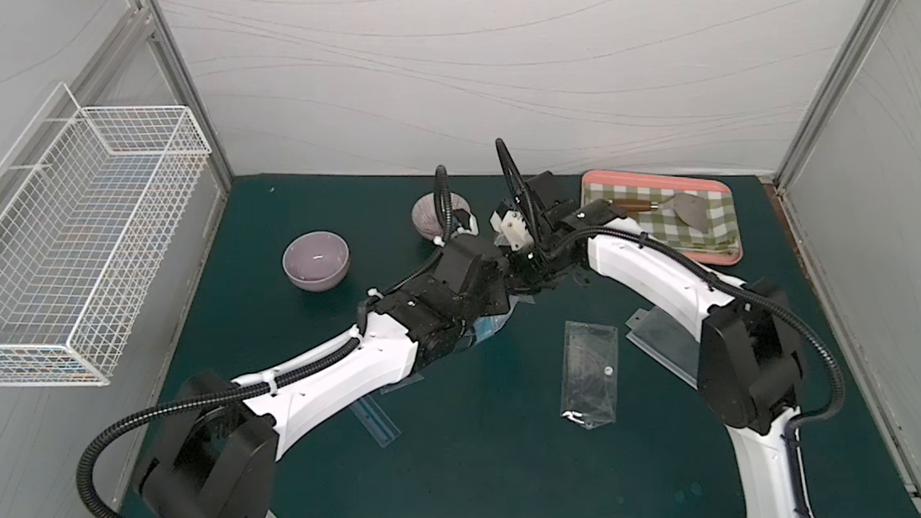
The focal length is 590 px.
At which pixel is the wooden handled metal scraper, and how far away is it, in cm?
(691, 209), 117.5 cm
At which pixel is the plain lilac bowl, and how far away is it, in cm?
(317, 260), 107.0 cm
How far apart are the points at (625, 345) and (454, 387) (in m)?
0.30
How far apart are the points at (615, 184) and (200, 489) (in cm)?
96.4
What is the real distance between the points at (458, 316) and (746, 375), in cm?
30.1
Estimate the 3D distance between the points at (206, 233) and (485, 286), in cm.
75.4
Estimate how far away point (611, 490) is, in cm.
83.3
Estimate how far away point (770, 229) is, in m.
1.17
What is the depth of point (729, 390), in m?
0.56
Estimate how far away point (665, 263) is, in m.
0.63
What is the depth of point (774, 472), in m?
0.60
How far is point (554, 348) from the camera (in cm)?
98.5
